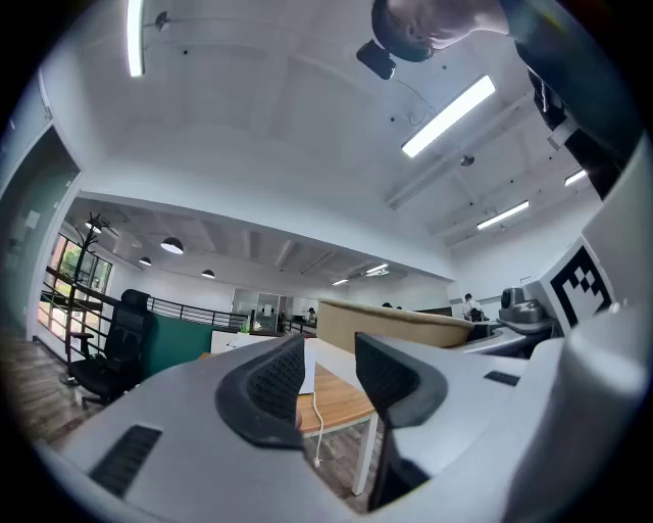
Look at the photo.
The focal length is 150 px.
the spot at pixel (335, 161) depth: 7.7 feet
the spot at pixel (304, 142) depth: 6.8 feet
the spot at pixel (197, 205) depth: 4.5 feet
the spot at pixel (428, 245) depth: 10.7 feet
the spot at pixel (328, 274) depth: 21.6 feet
